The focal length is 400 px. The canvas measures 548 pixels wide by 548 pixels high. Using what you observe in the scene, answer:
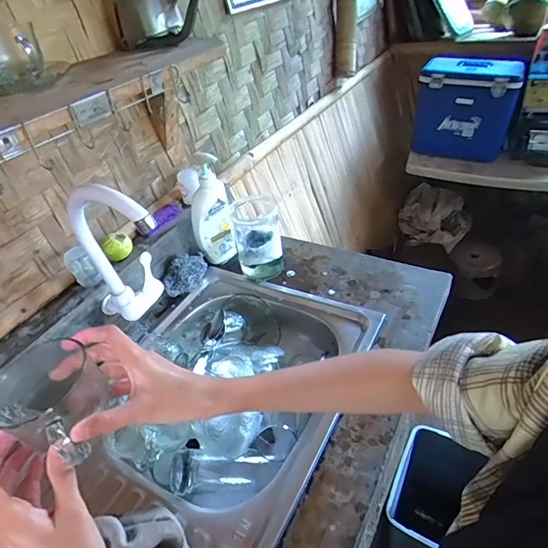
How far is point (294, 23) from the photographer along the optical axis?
1.297 m

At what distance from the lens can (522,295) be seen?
1.881 m

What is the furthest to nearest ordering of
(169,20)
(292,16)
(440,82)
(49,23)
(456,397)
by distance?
(440,82) → (292,16) → (169,20) → (49,23) → (456,397)

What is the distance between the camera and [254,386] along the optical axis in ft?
1.177

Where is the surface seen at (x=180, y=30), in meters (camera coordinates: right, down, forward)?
(-0.177, -0.462, 0.763)

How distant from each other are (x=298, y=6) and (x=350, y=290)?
1022 mm

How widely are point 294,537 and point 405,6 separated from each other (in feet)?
7.523

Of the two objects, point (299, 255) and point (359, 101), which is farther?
point (359, 101)

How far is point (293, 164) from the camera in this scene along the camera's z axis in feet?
4.375

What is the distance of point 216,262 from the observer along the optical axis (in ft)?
3.043

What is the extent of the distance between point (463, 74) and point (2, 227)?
1.700 m

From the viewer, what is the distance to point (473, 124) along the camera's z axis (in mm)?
1639

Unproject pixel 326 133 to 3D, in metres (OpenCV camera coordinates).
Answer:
(0.199, -0.530, 1.517)

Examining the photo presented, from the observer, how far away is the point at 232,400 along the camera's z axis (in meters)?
0.351

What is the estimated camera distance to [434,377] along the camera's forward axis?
1.154ft

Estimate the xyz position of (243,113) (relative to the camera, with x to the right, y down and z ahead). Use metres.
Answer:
(-0.084, -0.447, 1.124)

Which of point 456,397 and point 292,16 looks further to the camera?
point 292,16

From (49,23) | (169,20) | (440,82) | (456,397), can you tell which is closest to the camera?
(456,397)

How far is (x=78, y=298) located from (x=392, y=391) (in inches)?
22.06

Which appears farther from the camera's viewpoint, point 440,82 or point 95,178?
point 440,82

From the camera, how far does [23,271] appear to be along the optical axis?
68.6cm

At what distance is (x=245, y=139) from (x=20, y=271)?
27.02 inches

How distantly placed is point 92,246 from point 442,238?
1.699m
